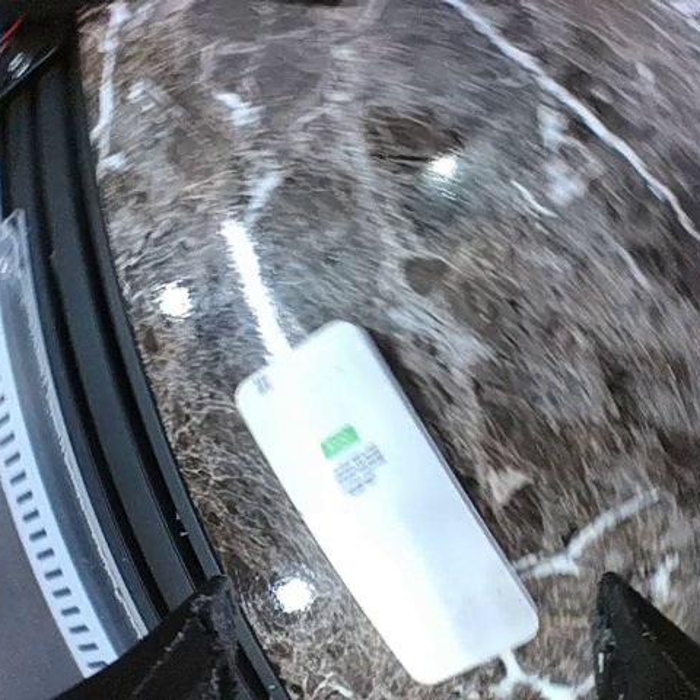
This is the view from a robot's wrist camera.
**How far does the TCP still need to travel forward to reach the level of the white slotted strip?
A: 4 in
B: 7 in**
A

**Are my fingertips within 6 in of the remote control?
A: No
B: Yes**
B

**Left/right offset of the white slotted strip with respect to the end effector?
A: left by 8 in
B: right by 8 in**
A

